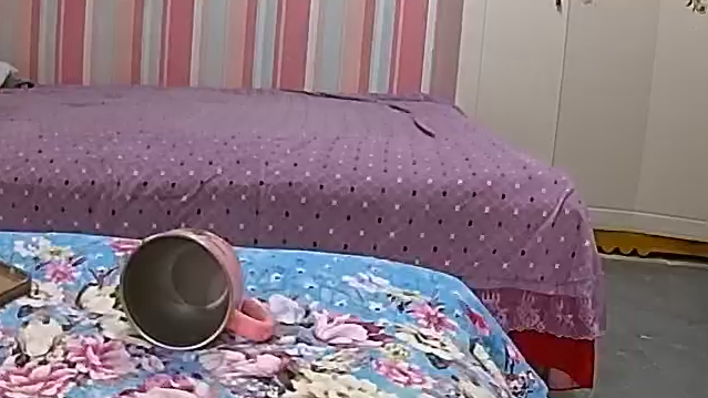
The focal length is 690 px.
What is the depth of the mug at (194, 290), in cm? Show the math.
True size ≈ 7.7 cm
Edges: (188, 230), (200, 347)
Apparent size = √((200 - 188)² + (347 - 230)²) = 118 px
Depth = focal length · true size / apparent size = 690 · 7.7 / 118 = 45.0 cm
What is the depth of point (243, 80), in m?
2.938
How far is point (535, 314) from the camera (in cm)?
117.0
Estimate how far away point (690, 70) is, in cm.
237.6
